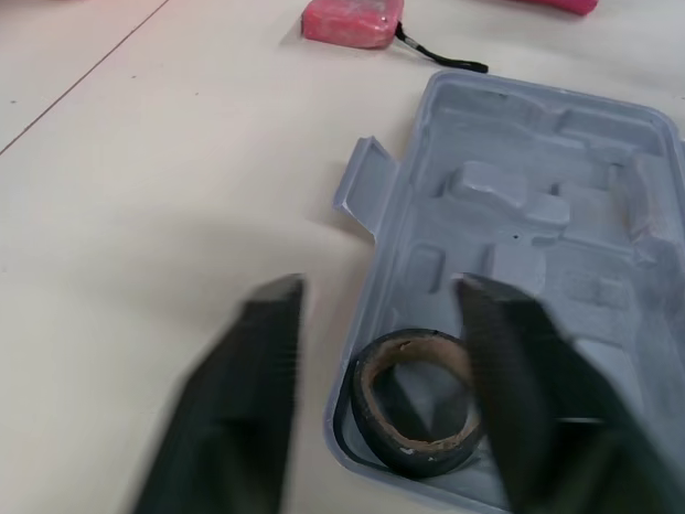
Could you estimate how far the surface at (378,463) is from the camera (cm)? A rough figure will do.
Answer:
Roughly 12 cm.
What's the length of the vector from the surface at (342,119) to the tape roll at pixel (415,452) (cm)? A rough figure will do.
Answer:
Best guess: 16 cm.
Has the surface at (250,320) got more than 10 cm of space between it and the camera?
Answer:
No
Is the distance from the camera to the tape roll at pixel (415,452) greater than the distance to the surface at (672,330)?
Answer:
No
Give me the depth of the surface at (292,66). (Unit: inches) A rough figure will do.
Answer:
It's about 10 in away.
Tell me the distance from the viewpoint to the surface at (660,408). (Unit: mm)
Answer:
It's about 141 mm away.
